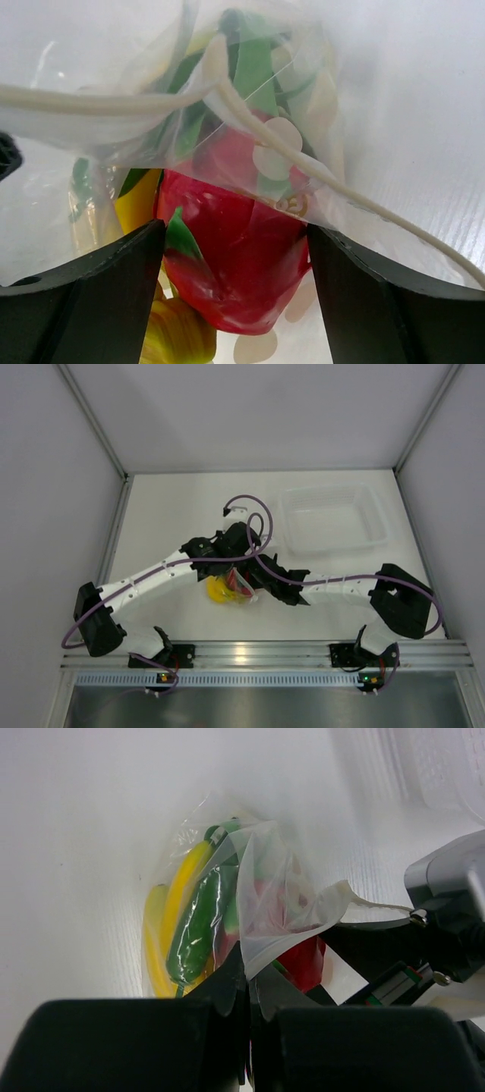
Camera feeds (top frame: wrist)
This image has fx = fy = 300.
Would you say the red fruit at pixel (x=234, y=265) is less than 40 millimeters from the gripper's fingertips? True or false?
true

